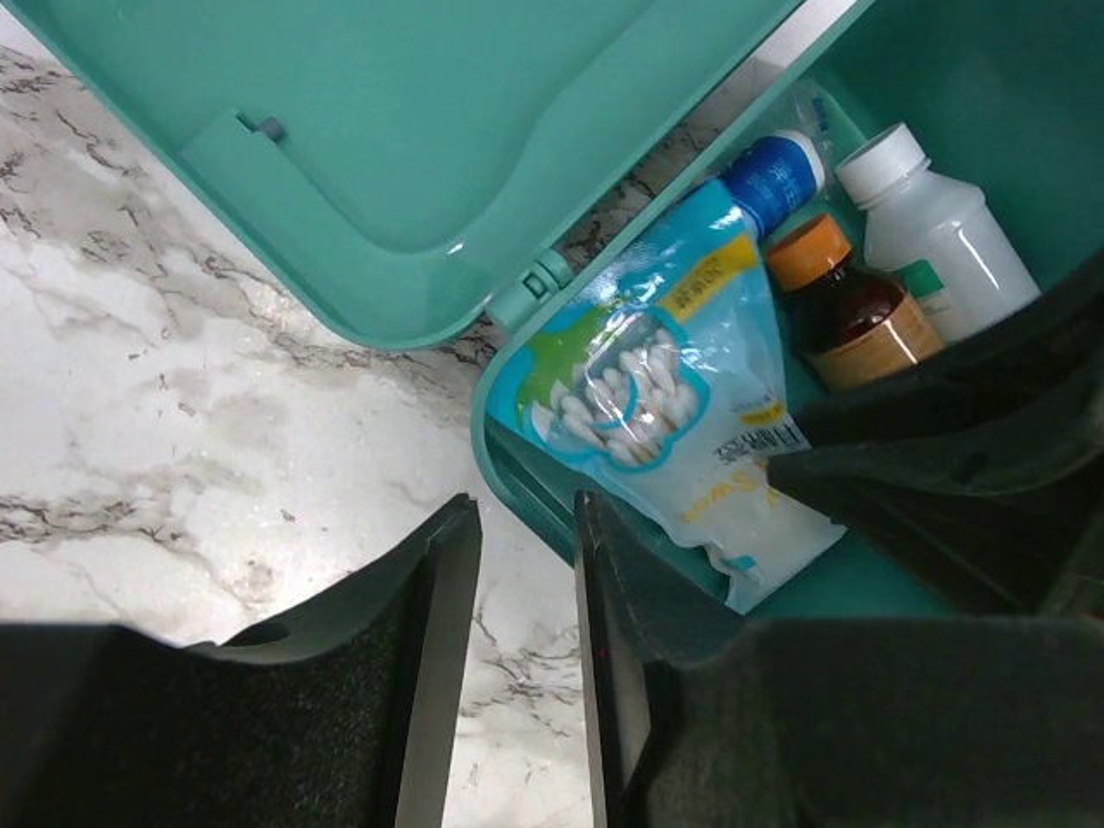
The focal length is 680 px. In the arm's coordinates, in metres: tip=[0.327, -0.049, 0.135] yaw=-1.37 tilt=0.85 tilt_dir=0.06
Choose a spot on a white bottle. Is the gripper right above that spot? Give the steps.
White bottle: at (934, 232)
Going straight down, the gripper lands at: (487, 460)
Gap right in the picture ≈ 0.161 m
Gap up in the picture ≈ 0.086 m
Picture right, in the arm's axes = (cos(yaw), sin(yaw)) = (cos(-1.37), sin(-1.37)) = (0.199, -0.980)
Picture up, in the arm's axes = (-sin(yaw), cos(yaw)) = (0.980, 0.199)
Move = gap right × picture right + gap up × picture up = 0.161 × (0.199, -0.980) + 0.086 × (0.980, 0.199) = (0.116, -0.141) m
Target = tip + move = (0.327, -0.049) + (0.116, -0.141) = (0.443, -0.190) m
Length of the move = √(0.116² + (-0.141)²) = 0.183 m
Lined up (within 0.02 m)? 0.183 ≥ 0.02, so no
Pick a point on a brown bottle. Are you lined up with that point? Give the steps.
Brown bottle: at (859, 328)
Going straight down, the gripper lands at: (487, 460)
Gap right in the picture ≈ 0.134 m
Gap up in the picture ≈ 0.050 m
Picture right, in the arm's axes = (cos(yaw), sin(yaw)) = (cos(-1.37), sin(-1.37)) = (0.199, -0.980)
Picture up, in the arm's axes = (-sin(yaw), cos(yaw)) = (0.980, 0.199)
Move = gap right × picture right + gap up × picture up = 0.134 × (0.199, -0.980) + 0.050 × (0.980, 0.199) = (0.076, -0.121) m
Target = tip + move = (0.327, -0.049) + (0.076, -0.121) = (0.403, -0.170) m
Length of the move = √(0.076² + (-0.121)²) = 0.143 m
Lined up (within 0.02 m)? 0.143 ≥ 0.02, so no
